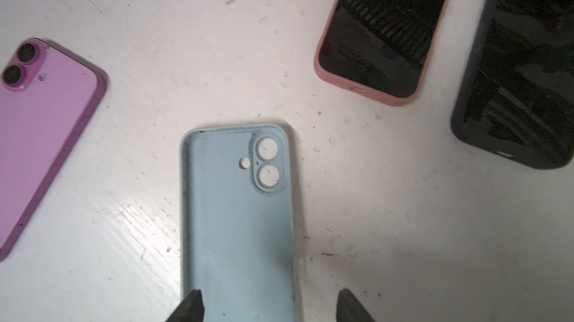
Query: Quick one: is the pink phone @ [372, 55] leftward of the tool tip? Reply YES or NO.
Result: NO
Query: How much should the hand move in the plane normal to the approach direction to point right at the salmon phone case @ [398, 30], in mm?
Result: 90 right / 97 up
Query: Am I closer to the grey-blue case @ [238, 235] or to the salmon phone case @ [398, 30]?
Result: grey-blue case
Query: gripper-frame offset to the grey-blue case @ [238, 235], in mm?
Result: 20 left / 20 down / 60 forward
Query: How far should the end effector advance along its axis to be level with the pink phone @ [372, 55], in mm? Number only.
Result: 111
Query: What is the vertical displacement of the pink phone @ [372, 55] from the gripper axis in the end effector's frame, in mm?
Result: 82 up
